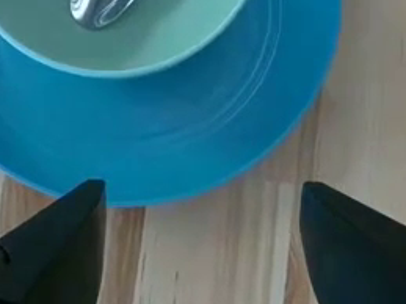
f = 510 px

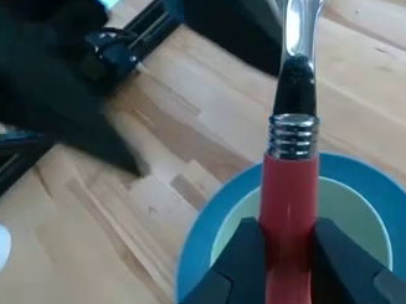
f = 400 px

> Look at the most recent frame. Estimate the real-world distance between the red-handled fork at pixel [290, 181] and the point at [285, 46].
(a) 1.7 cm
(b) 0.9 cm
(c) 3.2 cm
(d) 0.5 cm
(c)
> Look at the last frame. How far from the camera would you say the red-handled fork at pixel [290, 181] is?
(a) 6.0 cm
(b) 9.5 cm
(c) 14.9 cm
(b)
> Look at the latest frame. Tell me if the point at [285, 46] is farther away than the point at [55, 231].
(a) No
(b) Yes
(a)
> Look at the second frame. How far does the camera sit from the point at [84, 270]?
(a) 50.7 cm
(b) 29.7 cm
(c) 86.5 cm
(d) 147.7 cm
(a)
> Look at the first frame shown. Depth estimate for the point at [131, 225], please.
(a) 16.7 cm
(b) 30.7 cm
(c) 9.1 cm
(b)
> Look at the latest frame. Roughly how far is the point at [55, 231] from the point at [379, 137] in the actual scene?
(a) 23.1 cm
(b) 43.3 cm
(b)
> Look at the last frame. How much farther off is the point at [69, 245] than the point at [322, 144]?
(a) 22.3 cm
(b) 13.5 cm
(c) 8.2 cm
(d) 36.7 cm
(c)
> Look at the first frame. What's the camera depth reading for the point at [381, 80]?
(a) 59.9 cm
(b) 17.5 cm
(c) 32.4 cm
(c)
